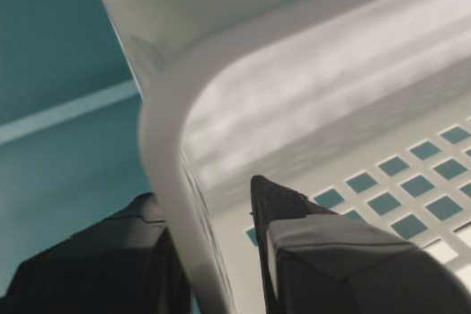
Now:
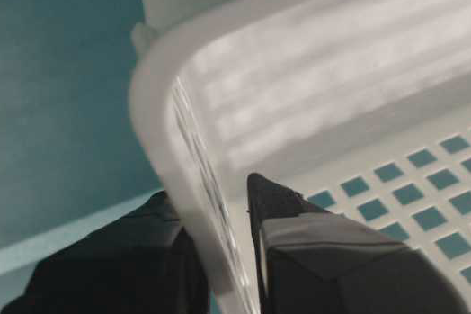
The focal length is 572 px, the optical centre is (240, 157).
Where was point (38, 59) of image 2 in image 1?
out of view
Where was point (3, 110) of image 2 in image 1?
out of view
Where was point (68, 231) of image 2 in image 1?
out of view
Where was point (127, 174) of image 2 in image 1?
[19, 98]
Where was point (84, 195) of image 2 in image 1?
out of view
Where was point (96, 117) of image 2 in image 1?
out of view
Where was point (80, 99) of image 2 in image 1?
out of view
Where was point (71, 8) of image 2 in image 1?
out of view
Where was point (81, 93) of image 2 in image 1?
out of view
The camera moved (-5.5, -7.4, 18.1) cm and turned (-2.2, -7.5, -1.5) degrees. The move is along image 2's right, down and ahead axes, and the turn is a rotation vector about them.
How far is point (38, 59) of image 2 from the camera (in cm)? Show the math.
Same point in image 1: out of view, so can't triangulate
Depth by eye ≈ 23.7 cm
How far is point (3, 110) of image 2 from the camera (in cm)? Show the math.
Same point in image 1: out of view, so can't triangulate
Depth by eye ≈ 24.1 cm
